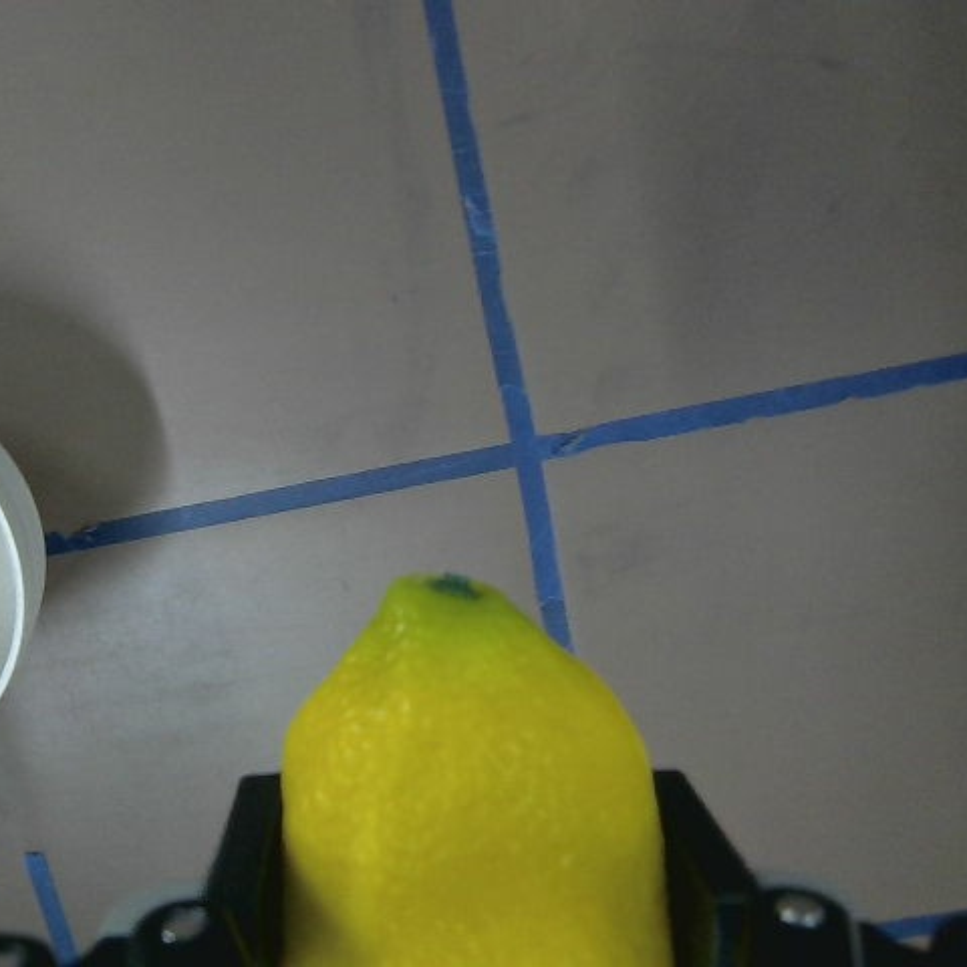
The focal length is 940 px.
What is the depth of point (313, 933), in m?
0.125
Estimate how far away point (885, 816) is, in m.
0.389
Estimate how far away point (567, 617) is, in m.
0.375
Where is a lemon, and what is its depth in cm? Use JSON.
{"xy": [474, 816], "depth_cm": 12.4}
